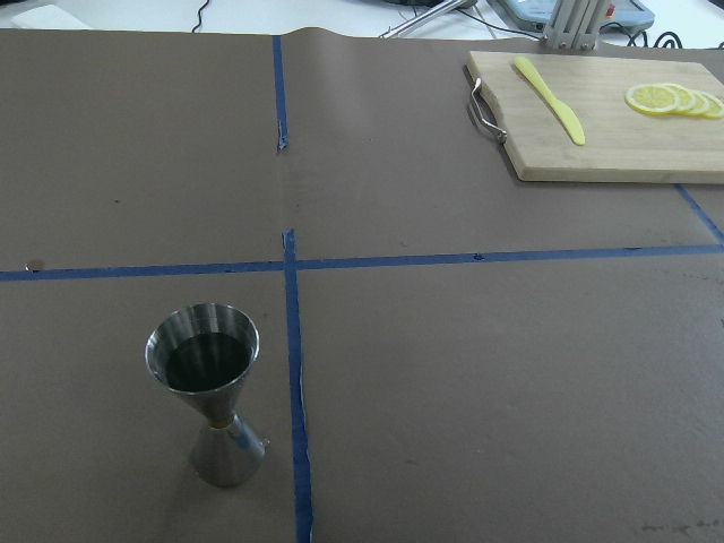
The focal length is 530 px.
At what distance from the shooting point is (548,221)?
0.485 metres

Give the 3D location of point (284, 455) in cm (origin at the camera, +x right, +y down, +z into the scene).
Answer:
(-4.7, 11.0, 31.9)

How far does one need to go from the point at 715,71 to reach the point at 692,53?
0.052 meters

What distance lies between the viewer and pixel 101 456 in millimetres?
308

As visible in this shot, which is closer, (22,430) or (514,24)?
(22,430)

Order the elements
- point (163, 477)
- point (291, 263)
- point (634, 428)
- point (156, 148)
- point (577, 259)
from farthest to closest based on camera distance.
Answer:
point (156, 148) > point (577, 259) > point (291, 263) > point (634, 428) > point (163, 477)

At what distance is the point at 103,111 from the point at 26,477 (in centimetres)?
37.3

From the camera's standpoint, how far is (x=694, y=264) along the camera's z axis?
465 millimetres

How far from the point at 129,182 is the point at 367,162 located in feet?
0.719

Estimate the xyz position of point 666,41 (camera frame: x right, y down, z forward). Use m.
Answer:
(0.488, -0.374, 0.839)

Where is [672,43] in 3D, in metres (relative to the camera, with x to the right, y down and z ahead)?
(0.487, -0.363, 0.821)

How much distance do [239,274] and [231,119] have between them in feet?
0.699

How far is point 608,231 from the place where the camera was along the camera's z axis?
484 mm

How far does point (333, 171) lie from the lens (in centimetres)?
50.4

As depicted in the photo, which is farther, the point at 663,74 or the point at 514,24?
the point at 514,24

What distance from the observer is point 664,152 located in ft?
1.801

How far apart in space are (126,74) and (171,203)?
0.225m

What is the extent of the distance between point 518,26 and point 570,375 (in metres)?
0.845

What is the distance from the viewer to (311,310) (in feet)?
1.290

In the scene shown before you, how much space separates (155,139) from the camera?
510mm

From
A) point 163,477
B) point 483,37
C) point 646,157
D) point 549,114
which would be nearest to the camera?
point 163,477

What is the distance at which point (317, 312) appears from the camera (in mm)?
392

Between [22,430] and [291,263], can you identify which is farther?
[291,263]
